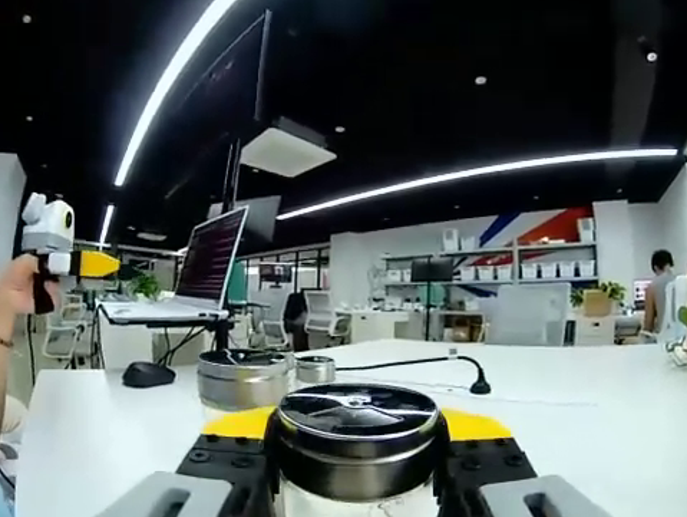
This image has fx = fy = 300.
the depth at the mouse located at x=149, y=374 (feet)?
1.3 ft
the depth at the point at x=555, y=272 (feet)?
12.4 ft
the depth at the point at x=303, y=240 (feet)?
18.3 ft
